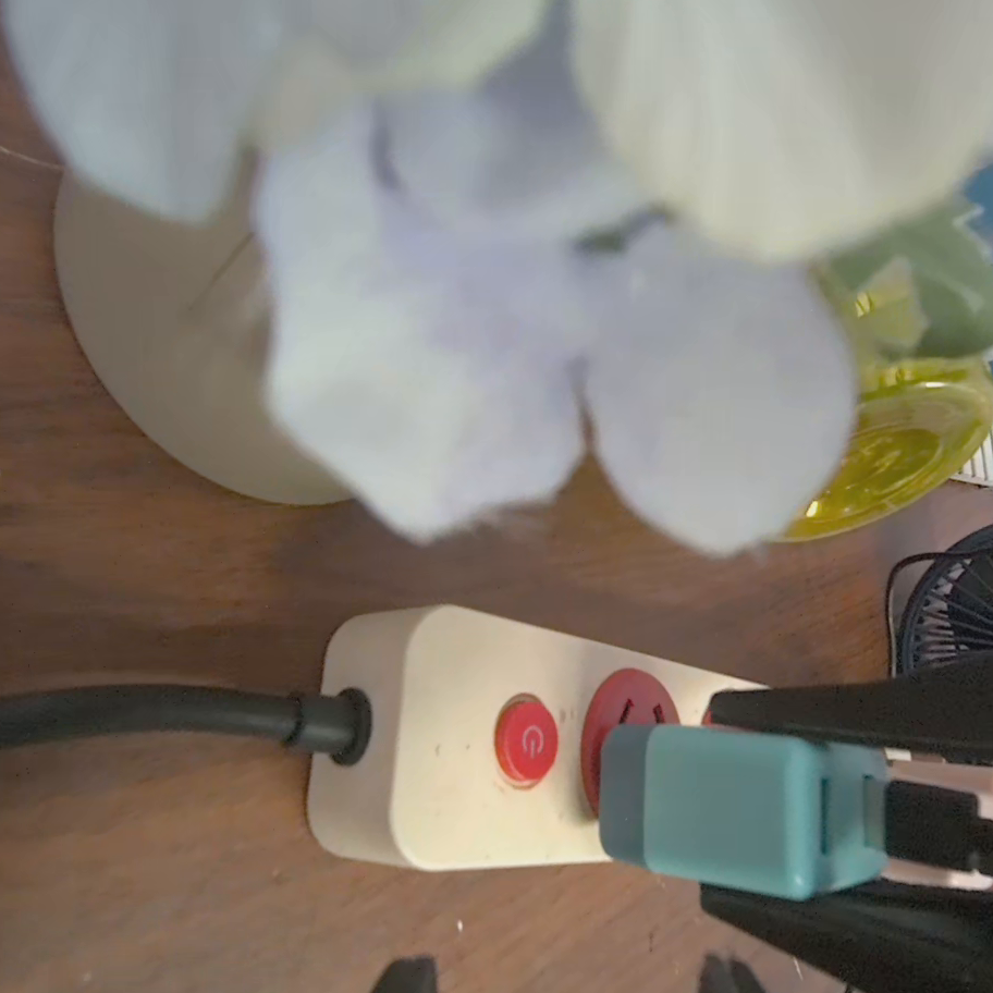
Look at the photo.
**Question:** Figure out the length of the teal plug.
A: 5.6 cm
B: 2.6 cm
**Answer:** A

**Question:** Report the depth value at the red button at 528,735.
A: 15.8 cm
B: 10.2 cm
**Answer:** A

